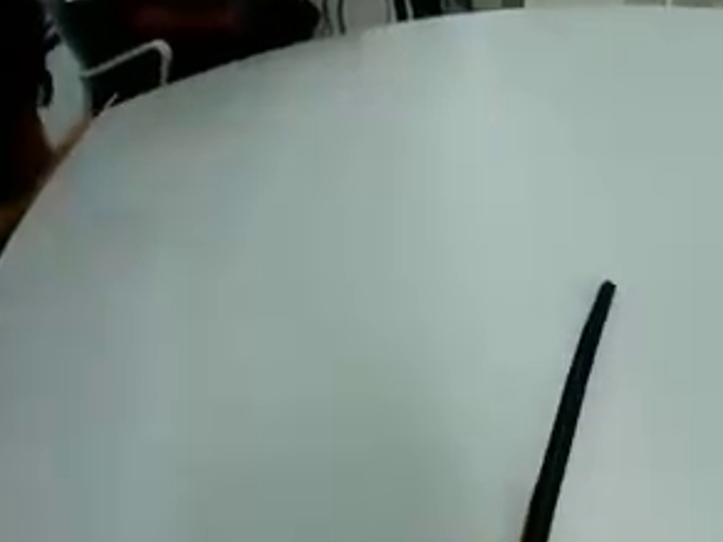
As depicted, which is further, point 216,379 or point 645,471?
point 216,379

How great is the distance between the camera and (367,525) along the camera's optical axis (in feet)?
0.438

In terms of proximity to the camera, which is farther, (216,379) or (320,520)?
(216,379)

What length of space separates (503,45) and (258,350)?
29.5 cm

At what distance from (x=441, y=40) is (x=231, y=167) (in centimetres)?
20.1

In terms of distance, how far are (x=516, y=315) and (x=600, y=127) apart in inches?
5.53

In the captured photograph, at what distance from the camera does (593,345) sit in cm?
15.2

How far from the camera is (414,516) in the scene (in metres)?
0.132

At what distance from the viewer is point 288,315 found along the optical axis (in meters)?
0.201

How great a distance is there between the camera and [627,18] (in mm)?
382

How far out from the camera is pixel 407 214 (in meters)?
0.228

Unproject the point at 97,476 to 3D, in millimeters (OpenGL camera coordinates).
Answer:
(-107, -71, -171)

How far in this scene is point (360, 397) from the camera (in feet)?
0.542

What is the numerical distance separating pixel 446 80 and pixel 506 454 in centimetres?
26.1

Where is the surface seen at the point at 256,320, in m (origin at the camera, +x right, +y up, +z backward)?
(-0.042, -0.018, -0.204)

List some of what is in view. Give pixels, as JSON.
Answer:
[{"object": "black cable", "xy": [568, 412]}]

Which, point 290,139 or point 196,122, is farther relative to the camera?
point 196,122

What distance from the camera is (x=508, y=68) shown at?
1.071ft
